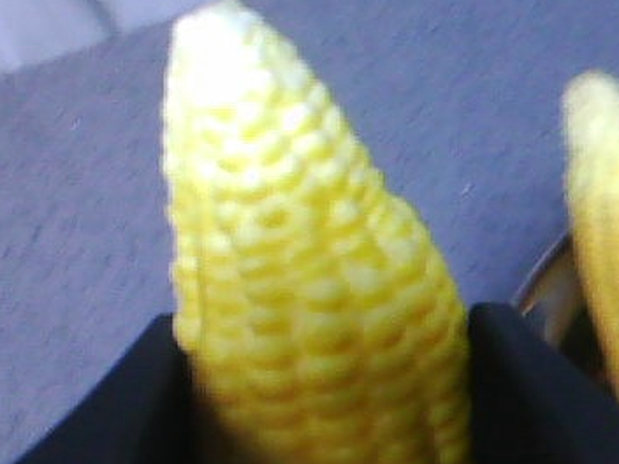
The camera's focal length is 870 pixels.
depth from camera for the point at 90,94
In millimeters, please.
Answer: About 547 millimeters.
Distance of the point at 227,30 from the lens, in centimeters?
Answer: About 10.3 centimeters.
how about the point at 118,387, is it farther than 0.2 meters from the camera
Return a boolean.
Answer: False
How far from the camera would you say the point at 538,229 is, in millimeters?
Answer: About 454 millimeters.
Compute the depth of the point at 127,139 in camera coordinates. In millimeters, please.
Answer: About 525 millimeters.
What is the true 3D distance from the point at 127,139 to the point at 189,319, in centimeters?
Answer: About 42.4 centimeters.
